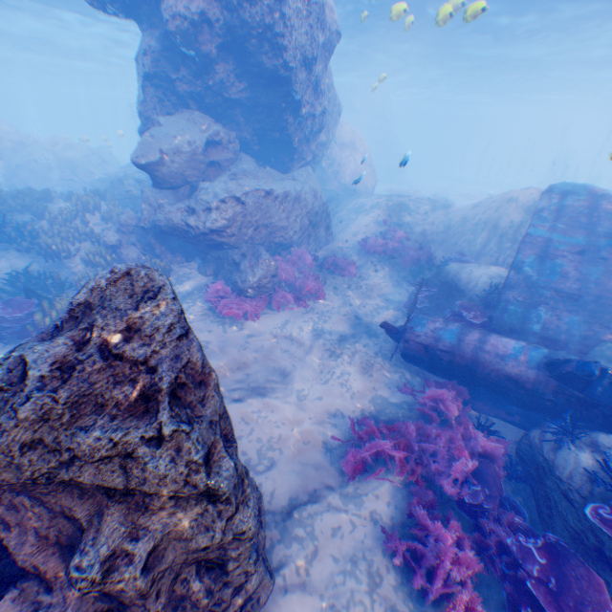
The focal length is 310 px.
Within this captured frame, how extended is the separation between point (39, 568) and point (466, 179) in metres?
73.7

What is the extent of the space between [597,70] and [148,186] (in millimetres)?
45398

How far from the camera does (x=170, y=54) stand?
10.1 metres

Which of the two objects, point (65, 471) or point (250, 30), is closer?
point (65, 471)

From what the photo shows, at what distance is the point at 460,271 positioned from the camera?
10.8 meters

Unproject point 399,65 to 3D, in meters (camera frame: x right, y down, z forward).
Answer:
(10.10, -26.06, 33.16)

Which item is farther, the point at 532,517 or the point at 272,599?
the point at 532,517

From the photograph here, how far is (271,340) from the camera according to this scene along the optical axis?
29.4ft

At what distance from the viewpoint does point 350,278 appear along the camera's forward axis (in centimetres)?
1308

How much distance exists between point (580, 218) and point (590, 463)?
7151mm

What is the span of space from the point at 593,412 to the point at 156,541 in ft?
24.5

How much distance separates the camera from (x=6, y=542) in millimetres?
2527

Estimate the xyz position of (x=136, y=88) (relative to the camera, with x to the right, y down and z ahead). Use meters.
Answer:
(-32.15, -41.21, 57.97)

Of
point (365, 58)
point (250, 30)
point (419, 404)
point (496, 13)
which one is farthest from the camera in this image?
point (365, 58)

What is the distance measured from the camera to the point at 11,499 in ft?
7.98

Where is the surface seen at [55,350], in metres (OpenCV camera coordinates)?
(-1.87, 0.33, 2.29)

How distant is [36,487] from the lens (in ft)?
7.32

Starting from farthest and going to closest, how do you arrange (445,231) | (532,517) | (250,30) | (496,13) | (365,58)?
(365,58) > (496,13) > (445,231) > (250,30) > (532,517)

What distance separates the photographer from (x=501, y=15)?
2009 centimetres

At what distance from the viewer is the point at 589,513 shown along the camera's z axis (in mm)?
4074

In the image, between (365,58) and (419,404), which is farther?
(365,58)

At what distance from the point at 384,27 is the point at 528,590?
31.2m

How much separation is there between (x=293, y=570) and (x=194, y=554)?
7.52 feet
